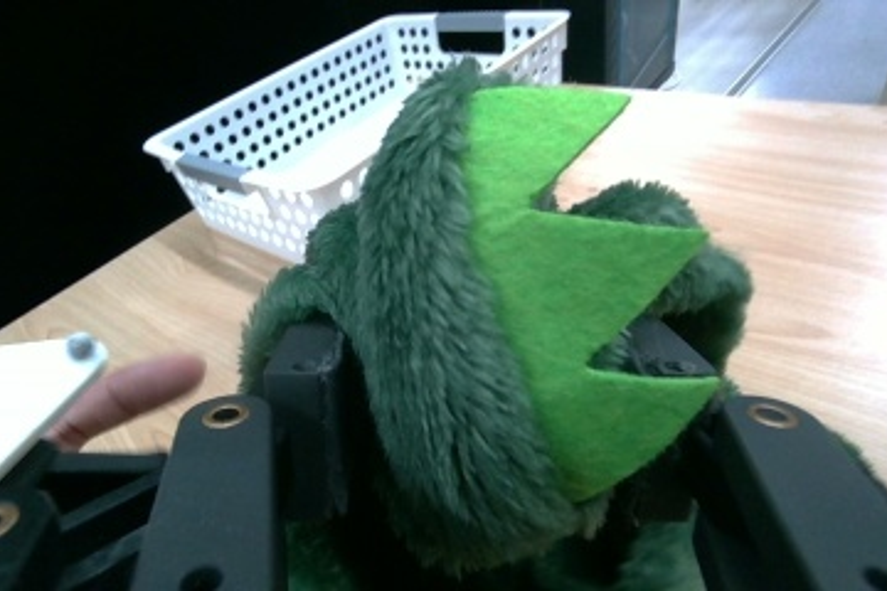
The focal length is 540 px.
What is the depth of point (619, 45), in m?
1.51
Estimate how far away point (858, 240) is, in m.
0.29
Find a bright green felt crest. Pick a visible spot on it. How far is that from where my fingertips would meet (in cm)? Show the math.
Where the fingertips would meet: pixel (464, 336), depth ≈ 11.2 cm
Bright green felt crest: pixel (567, 306), depth ≈ 7.1 cm
Forward = object depth - fingertip depth = 7.1 - 11.2 = -4.1 cm
Right of the fingertips ≈ 1.0 cm
Down from the fingertips ≈ -0.7 cm
Total distance = √(forward² + right² + down²) = √((-4.1)² + 1.0² + (-0.7)²) = 4.3 cm
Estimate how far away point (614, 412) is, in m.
0.07
